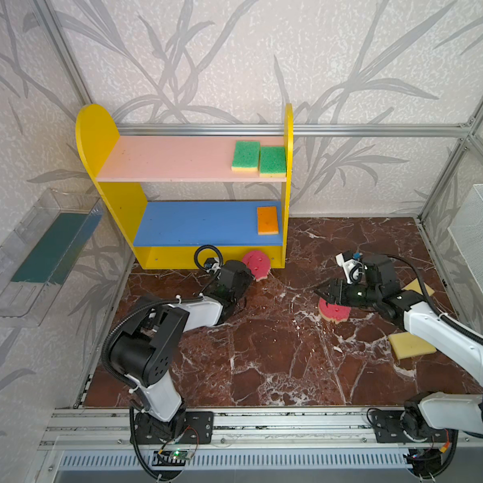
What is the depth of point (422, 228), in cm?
123.4
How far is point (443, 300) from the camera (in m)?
0.993
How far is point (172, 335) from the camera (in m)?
0.488
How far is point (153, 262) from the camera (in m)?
1.084
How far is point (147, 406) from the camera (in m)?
0.605
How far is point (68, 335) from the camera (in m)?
0.836
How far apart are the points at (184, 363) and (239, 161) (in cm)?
59.5
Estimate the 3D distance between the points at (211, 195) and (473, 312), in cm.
103.6
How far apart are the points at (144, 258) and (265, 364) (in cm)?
56.8
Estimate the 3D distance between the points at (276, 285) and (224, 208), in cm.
33.0
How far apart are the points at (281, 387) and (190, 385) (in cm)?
25.1
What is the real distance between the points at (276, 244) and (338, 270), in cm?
26.8
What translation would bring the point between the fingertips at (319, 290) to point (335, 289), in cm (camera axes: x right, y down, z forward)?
2.6, -1.8, -8.5
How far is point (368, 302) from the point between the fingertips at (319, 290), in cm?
16.1
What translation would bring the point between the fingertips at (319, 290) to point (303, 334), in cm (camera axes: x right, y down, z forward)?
-3.8, 14.7, 7.1
